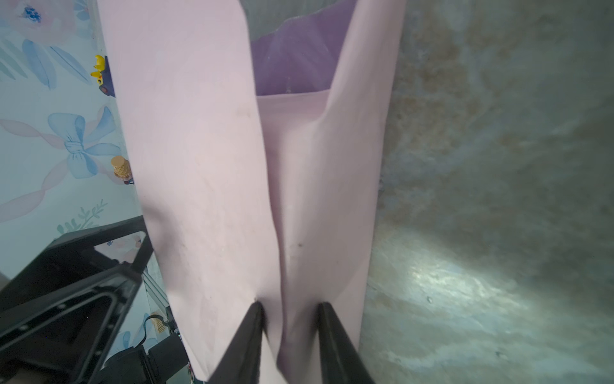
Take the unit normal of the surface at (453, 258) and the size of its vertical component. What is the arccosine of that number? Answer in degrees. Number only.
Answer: 0
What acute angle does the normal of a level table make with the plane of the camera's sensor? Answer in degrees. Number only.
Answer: 51
